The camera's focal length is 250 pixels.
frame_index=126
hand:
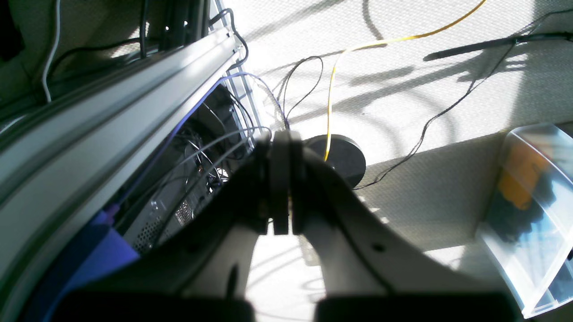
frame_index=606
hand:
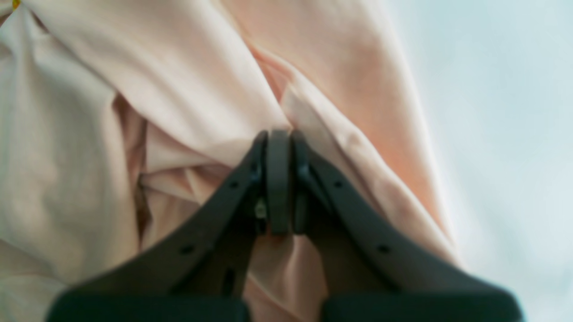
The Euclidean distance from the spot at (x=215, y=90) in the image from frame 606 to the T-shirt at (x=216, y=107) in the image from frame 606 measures 0.9 cm.
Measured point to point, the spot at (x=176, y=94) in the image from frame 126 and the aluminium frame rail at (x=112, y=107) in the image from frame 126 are 8.8 cm apart.
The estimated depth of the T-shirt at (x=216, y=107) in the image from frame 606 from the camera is 11.7 cm.
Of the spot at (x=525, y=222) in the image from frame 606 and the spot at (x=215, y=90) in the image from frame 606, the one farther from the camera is the spot at (x=215, y=90) in the image from frame 606.
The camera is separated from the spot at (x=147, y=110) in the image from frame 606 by 11.7 cm.
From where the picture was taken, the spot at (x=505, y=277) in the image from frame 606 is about 8.8 cm away.
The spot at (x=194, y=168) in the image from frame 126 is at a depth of 65.4 cm.
